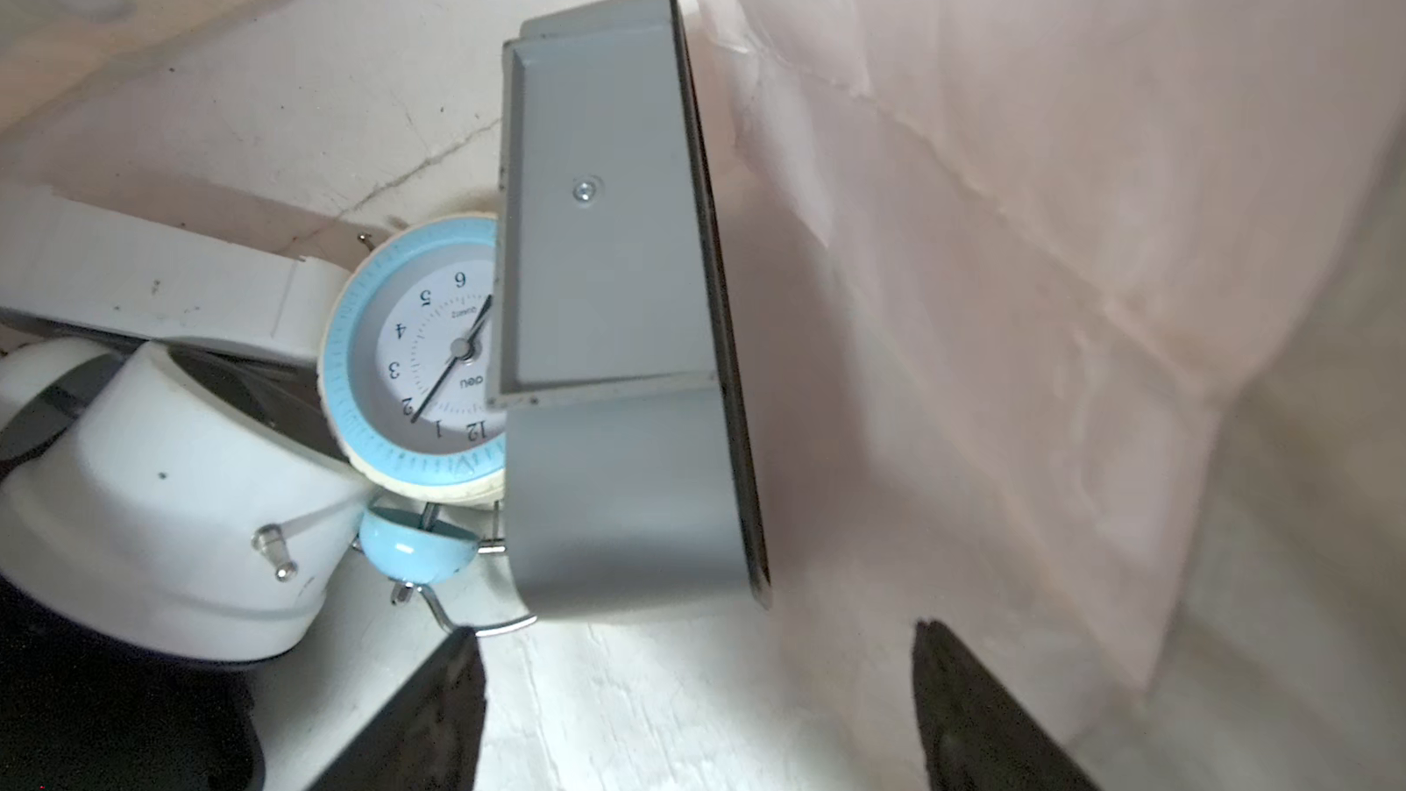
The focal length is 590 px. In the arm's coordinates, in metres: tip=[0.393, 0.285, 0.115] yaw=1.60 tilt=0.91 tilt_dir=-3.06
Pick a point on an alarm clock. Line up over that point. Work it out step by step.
Alarm clock: pixel (422, 359)
Going straight down, the gripper lands at: (715, 642)
Error right in the image ≈ -0.085 m
Error up in the image ≈ 0.072 m
Image right, in the arm's axes = (cos(yaw), sin(yaw)) = (cos(1.60), sin(1.60)) = (-0.029, 1.000)
Image up, in the arm's axes = (-sin(yaw), cos(yaw)) = (-1.000, -0.029)
Move = error right × image right + error up × image up = -0.085 × (-0.029, 1.000) + 0.072 × (-1.000, -0.029) = (-0.070, -0.087) m
Target = tip + move = (0.393, 0.285) + (-0.070, -0.087) = (0.323, 0.198) m
Length of the move = √((-0.070)² + (-0.087)²) = 0.112 m
Lined up before the move (within 0.02 m)? 0.112 ≥ 0.02, so no
